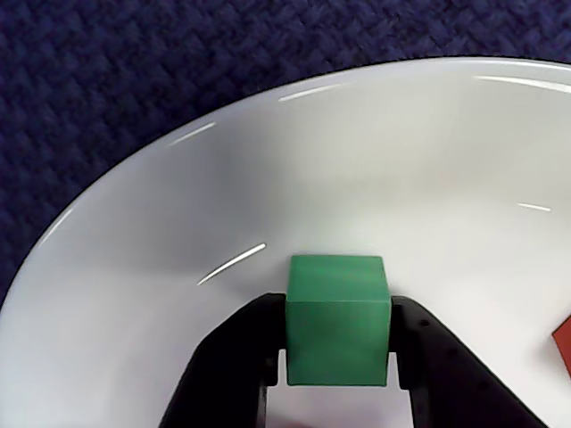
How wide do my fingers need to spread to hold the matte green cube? approx. 0.02 metres
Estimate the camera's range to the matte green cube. approx. 0.09 metres
